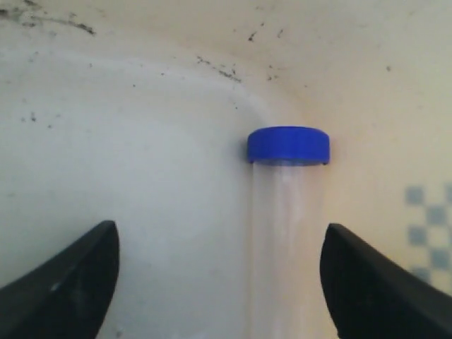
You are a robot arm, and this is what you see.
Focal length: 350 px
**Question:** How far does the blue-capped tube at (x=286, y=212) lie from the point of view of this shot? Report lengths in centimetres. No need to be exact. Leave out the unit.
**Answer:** 15

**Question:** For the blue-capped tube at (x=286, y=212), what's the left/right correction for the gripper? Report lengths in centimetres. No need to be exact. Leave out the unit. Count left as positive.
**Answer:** -3

